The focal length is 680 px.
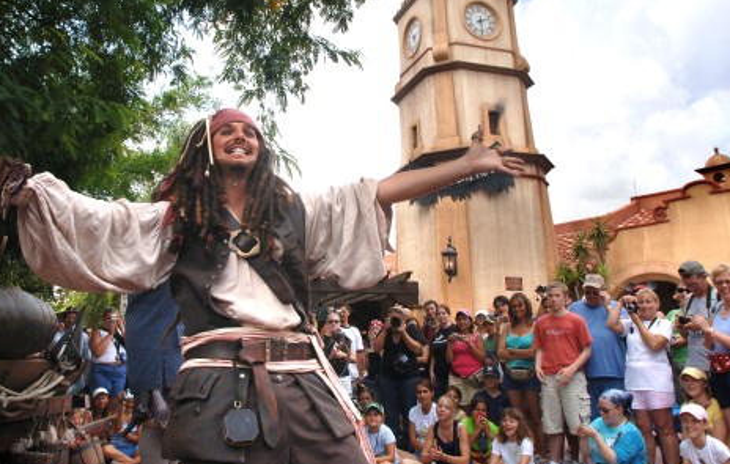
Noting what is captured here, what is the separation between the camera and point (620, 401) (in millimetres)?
5914

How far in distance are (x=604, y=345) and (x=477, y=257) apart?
11448 millimetres

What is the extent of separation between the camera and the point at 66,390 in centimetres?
499

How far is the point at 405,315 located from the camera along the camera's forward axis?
26.3ft

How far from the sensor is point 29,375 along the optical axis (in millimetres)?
4180

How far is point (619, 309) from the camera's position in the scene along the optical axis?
6495 mm

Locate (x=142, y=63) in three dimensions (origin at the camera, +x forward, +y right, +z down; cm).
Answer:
(784, -259, -196)

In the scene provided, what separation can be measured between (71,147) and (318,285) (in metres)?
4.54

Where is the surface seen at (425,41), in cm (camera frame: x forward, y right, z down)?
(2058, 185, -581)

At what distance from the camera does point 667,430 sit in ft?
19.1

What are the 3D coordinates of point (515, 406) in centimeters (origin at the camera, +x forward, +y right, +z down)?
(704, 155, 180)

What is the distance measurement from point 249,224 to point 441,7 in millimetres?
19514

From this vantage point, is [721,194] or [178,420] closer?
[178,420]

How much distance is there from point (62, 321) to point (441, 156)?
38.8ft

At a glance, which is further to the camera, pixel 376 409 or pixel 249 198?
pixel 376 409

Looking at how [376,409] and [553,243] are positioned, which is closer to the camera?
[376,409]

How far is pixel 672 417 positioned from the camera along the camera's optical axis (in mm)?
5966

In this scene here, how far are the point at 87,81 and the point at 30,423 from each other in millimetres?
4256

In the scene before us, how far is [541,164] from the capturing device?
19.7m

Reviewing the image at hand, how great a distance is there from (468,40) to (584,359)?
15.4 m

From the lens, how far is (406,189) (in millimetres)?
2303

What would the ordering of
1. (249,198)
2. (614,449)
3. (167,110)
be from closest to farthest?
(249,198) → (614,449) → (167,110)

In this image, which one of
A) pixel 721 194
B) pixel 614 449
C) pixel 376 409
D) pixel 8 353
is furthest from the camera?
pixel 721 194
